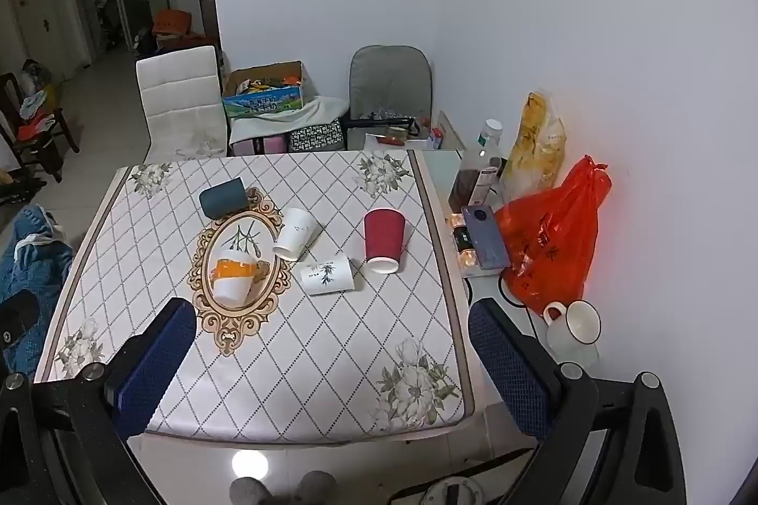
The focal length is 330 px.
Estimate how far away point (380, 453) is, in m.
0.918
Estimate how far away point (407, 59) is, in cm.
136.1
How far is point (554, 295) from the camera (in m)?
0.508
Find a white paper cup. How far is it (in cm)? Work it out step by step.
Location: (300, 225)
Endpoints: (277, 255), (307, 212)
Apparent size = √((307 − 277)² + (255 − 212)²) = 52 px
Physical size ≈ 10.4 cm
Distance from the camera = focal length × physical size ÷ apparent size = 330 × 10.4 ÷ 52 = 66.0 cm
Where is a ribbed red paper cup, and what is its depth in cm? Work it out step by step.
Location: (386, 222)
Endpoints: (384, 208), (384, 274)
Apparent size = 274 − 208 = 66 px
Physical size ≈ 12.8 cm
Distance from the camera = focal length × physical size ÷ apparent size = 330 × 12.8 ÷ 66 = 64.0 cm
